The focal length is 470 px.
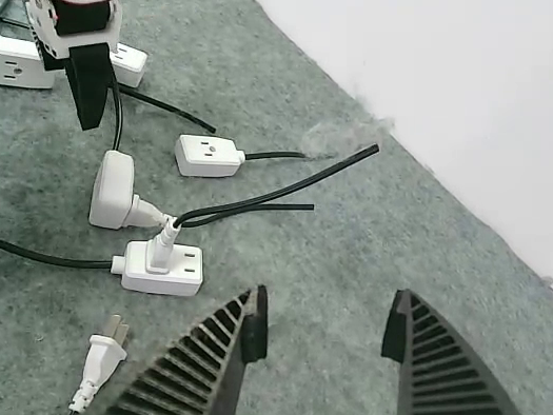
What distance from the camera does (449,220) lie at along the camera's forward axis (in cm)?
52.4

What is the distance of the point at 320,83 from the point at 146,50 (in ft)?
0.680

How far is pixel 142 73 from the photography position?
42.1 cm

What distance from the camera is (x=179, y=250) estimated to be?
32.5 cm

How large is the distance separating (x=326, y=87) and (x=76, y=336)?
0.406m

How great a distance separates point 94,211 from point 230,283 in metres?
0.104

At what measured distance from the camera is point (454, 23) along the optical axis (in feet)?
1.624

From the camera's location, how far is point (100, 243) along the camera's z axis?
323 mm

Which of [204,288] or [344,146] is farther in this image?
[344,146]

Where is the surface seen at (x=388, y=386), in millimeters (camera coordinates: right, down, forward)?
(84, 135, 351)

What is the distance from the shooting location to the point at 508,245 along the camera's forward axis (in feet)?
1.805

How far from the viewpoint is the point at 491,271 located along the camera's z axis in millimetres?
501

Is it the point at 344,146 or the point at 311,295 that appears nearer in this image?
the point at 311,295

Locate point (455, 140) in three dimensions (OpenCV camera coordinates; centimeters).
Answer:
(20.9, -7.8, 54.4)

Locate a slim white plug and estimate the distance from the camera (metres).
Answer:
(164, 236), 0.293 metres

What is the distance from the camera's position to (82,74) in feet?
0.974

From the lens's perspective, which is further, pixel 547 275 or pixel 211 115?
pixel 547 275

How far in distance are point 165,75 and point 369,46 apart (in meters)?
0.246
